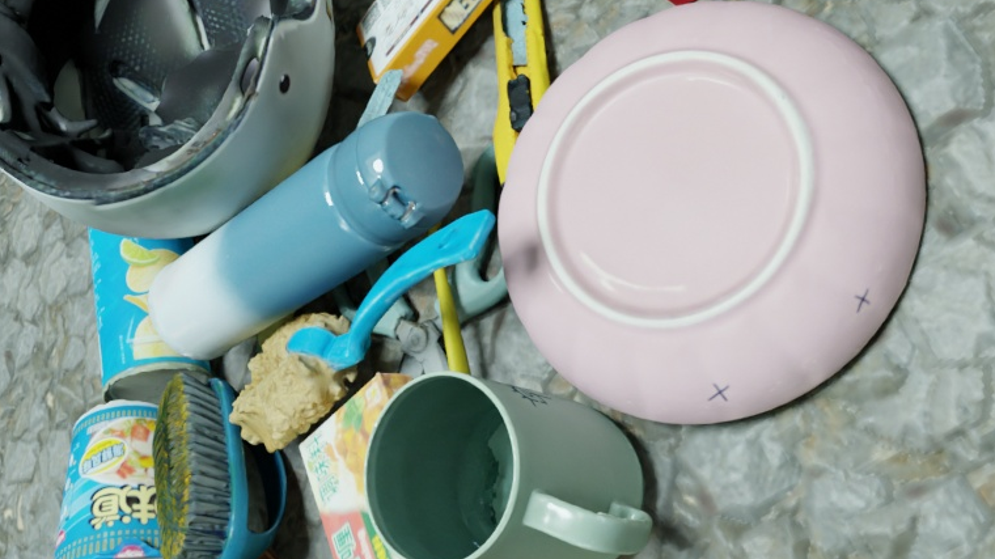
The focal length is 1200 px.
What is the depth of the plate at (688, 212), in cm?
52.0
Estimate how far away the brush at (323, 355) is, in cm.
60.0
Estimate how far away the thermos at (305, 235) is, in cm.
64.8
